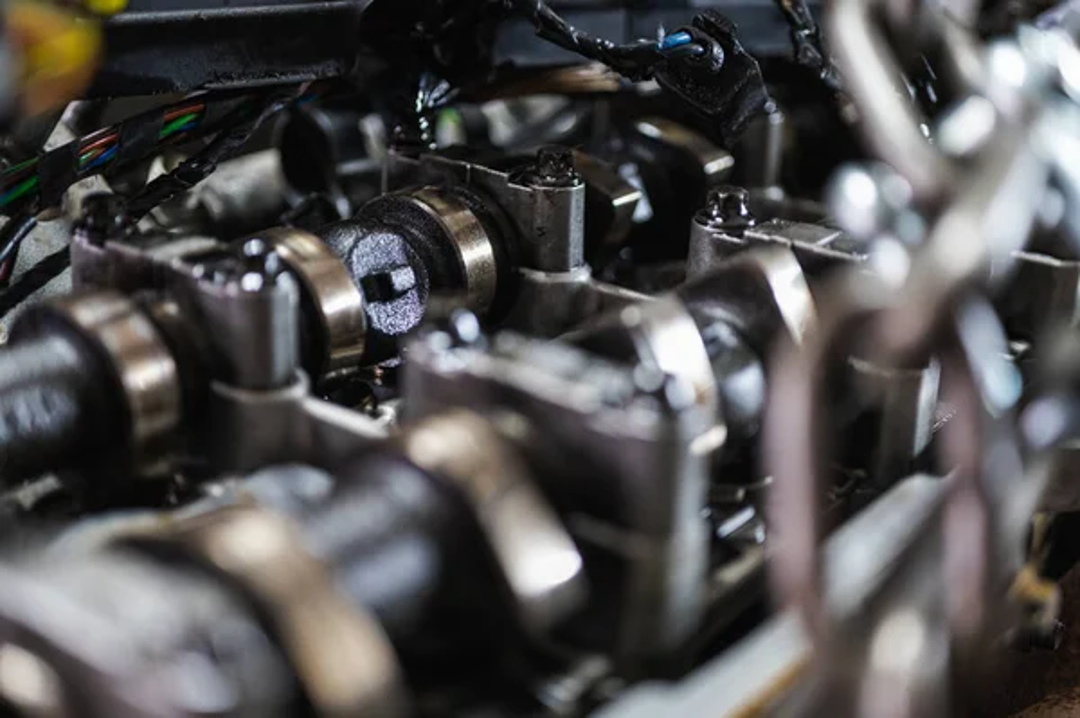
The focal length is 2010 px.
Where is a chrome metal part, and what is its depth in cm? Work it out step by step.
Pixel: (324, 294)
Opposite edges: (292, 229), (359, 360)
Span in pixels = √((359 − 292)² + (360 − 229)²) = 147 px
Real span ≈ 3.7 cm
Depth = focal length × real span ÷ span in pixels = 2010 × 3.7 ÷ 147 = 50.6 cm
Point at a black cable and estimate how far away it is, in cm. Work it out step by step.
Pixel: (206, 159)
Opposite edges: (128, 215), (301, 90)
Span in pixels = √((301 − 128)² + (215 − 90)²) = 213 px
Real span ≈ 6.2 cm
Depth = focal length × real span ÷ span in pixels = 2010 × 6.2 ÷ 213 = 58.5 cm
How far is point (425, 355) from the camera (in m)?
0.434
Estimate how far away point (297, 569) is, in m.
0.374
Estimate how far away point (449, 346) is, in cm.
43.8
